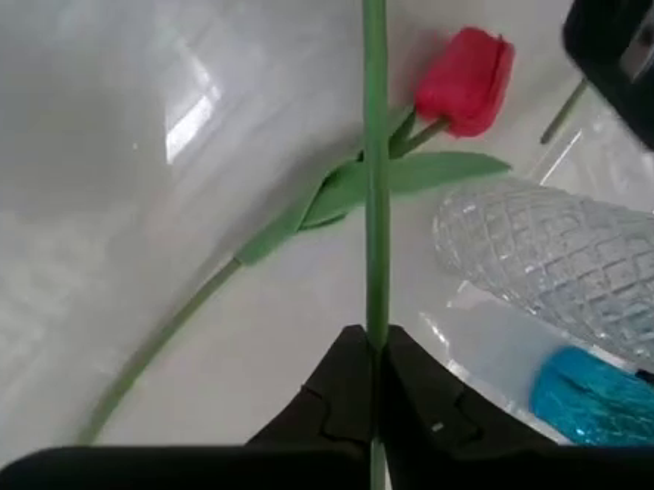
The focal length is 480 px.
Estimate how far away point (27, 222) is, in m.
0.139
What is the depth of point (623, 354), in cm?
17.5
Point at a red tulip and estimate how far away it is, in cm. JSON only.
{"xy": [470, 80], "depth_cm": 17.8}
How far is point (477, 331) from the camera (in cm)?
29.6
